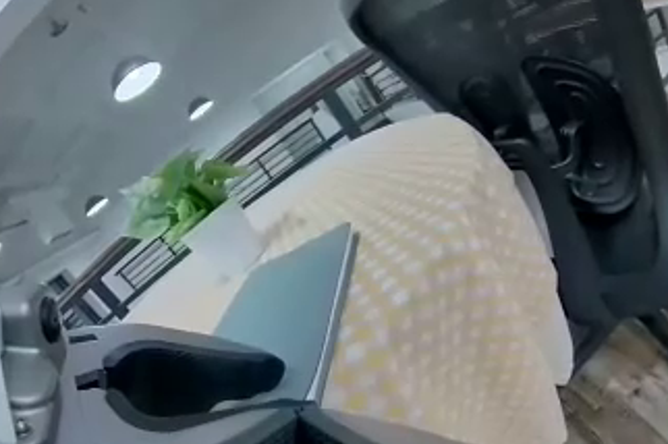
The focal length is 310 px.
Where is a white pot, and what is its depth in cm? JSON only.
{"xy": [225, 239], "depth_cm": 43.2}
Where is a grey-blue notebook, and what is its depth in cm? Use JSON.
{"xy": [285, 312], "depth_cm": 23.9}
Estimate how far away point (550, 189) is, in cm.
37.5
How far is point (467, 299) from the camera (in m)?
0.21
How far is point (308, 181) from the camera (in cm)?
70.9
